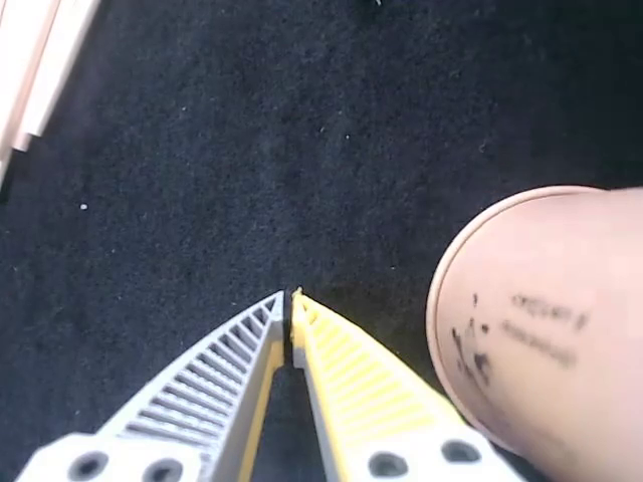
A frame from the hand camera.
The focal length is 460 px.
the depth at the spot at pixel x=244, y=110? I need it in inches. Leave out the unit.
5.8

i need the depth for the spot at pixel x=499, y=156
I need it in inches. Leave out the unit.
5.3

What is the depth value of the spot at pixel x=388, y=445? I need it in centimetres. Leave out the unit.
7.6

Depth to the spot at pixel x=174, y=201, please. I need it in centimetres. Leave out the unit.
14.8

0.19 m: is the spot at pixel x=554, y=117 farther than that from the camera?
No

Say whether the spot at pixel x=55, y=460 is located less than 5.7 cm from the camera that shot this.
No

